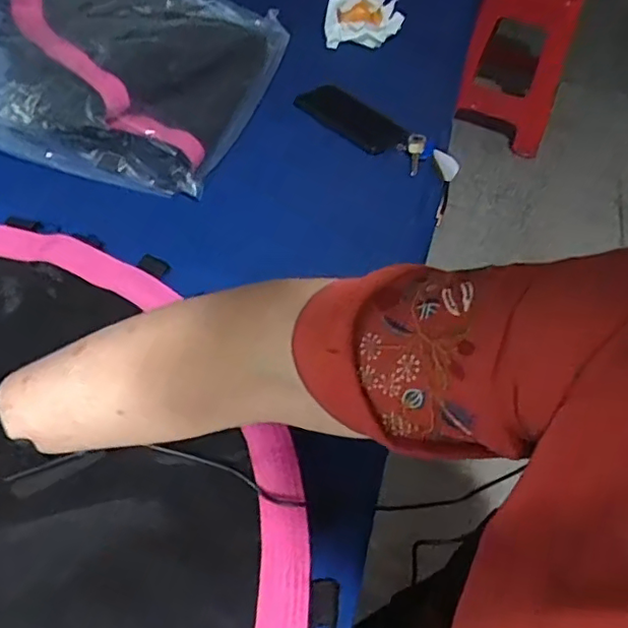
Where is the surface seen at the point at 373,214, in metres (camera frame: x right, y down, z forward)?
(0.089, -0.148, 0.894)

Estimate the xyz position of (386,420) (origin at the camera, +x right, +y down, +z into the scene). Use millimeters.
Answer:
(37, 55, 309)

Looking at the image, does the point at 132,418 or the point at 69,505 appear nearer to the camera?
the point at 132,418

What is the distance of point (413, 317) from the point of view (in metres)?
0.287

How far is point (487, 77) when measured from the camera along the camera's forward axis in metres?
2.006

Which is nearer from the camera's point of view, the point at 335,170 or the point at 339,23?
the point at 335,170

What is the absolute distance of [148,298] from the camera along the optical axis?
60.5 cm

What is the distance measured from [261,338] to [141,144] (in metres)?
0.430

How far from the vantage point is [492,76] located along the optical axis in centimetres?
201.6

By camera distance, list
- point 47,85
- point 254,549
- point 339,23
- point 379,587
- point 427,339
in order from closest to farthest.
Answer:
point 427,339 < point 254,549 < point 47,85 < point 339,23 < point 379,587

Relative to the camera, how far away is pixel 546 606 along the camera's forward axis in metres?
0.243

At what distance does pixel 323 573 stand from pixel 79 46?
25.84 inches

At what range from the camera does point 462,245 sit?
5.592ft

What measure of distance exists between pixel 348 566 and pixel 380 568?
0.773 metres

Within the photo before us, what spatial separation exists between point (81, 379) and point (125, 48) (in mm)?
550

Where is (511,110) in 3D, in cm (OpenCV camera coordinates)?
(64.0, -65.9, 194.3)

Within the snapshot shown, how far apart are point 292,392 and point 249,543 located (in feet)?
0.585

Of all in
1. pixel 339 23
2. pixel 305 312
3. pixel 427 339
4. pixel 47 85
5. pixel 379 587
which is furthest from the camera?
pixel 379 587

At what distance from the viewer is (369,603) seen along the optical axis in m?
1.144

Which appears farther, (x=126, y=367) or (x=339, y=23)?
(x=339, y=23)

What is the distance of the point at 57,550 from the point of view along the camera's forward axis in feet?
1.470

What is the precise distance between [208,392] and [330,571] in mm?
204

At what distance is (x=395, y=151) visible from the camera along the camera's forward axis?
781 millimetres
